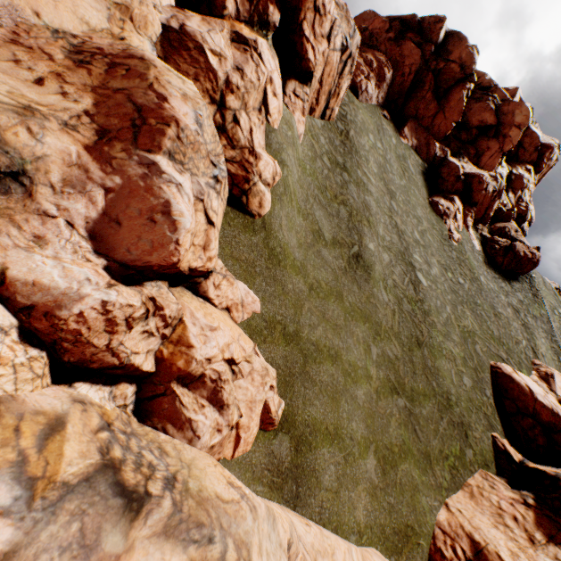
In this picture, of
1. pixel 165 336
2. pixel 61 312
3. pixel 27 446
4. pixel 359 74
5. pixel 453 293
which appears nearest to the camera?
pixel 27 446

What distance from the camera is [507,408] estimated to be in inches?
902

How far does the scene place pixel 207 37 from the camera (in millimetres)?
11285

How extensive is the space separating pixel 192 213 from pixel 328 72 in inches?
685

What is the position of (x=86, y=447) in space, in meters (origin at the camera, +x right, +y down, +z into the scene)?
(-3.53, 3.05, 5.19)

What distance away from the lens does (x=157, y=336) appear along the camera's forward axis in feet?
25.3

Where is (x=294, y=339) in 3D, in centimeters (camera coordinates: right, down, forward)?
(65, 270, 1300)

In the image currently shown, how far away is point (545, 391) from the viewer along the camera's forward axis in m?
24.6

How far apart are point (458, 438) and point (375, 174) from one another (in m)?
20.8

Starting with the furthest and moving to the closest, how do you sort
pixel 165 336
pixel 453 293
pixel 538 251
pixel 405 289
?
pixel 538 251 > pixel 453 293 > pixel 405 289 > pixel 165 336

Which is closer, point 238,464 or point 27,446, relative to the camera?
point 27,446

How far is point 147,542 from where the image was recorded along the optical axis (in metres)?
5.01

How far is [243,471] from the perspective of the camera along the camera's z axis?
31.9 ft

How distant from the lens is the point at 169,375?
806cm

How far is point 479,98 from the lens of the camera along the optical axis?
142 ft

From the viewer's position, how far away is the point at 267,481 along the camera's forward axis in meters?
10.3

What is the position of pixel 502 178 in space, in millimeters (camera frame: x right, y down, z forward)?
(35902, -16396, 46205)

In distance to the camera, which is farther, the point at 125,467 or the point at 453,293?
the point at 453,293

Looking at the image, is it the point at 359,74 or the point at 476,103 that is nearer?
the point at 359,74

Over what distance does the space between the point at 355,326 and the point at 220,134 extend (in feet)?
39.9

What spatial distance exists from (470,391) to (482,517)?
8.50 meters

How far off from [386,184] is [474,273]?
15469 mm

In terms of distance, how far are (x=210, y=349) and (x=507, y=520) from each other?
1871 cm
